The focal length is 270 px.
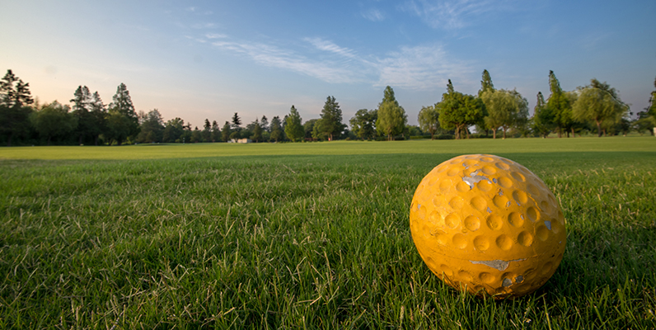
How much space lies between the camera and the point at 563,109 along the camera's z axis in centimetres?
6059

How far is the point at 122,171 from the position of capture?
575cm

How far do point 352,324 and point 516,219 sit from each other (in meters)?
0.99

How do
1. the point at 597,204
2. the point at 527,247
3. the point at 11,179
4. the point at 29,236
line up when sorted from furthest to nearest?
the point at 11,179 > the point at 597,204 > the point at 29,236 > the point at 527,247

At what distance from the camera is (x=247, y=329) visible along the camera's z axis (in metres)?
1.28

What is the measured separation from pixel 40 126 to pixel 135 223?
7386 centimetres

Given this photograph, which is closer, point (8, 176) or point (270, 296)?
point (270, 296)

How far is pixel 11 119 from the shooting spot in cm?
5022

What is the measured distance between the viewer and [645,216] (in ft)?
8.71

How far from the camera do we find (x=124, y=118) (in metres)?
65.9

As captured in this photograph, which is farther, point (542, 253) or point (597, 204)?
point (597, 204)

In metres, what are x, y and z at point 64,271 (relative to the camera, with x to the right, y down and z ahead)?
(-1.72, 0.70, 1.78)

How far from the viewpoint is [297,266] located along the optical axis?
1.63 m

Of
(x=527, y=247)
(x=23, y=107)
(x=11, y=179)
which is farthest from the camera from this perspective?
(x=23, y=107)

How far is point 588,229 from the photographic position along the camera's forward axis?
2.27m

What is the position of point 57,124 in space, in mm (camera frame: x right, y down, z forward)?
(-53755, -8100, 53969)

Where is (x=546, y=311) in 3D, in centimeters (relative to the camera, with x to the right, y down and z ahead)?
(100, 67, 125)

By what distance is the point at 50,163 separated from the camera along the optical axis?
33.5ft

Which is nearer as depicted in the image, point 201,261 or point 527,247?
point 527,247

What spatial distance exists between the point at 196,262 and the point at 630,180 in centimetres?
681

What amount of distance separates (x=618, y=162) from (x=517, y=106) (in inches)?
2308

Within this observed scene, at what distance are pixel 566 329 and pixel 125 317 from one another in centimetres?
197

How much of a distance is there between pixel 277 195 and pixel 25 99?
85.4m
